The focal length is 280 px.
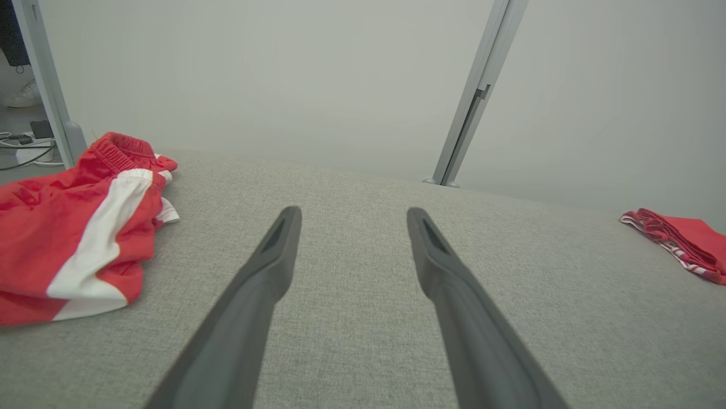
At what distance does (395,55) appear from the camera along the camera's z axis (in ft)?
2.013

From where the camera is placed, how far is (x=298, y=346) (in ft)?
0.623

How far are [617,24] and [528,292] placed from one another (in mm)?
677

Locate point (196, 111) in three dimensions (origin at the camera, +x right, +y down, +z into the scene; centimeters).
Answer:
(-41.1, -21.0, 68.5)

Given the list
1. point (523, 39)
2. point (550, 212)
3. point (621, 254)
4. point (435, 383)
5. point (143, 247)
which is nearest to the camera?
point (435, 383)

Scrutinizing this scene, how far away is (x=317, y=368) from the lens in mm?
181

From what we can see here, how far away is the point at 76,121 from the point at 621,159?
1.464m

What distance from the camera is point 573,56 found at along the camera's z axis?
1.991ft

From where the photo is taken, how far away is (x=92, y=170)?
24.7 centimetres

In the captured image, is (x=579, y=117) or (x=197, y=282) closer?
(x=197, y=282)

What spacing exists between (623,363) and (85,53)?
1060 mm

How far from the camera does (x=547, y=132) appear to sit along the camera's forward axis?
2.289 feet

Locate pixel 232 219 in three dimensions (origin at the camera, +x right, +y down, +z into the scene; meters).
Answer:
(-0.134, 0.025, 0.289)

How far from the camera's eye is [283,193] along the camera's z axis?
349mm

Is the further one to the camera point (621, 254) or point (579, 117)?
point (579, 117)

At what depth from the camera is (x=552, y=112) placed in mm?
672

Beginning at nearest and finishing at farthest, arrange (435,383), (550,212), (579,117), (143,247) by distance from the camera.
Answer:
(435,383)
(143,247)
(550,212)
(579,117)

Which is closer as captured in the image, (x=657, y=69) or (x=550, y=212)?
(x=550, y=212)

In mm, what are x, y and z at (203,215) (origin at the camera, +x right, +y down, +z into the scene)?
(-166, 21, 290)

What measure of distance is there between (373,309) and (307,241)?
94 millimetres

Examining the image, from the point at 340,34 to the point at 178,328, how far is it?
0.602 m

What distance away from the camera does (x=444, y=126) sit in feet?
2.280

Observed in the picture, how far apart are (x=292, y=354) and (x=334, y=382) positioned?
3.3 cm
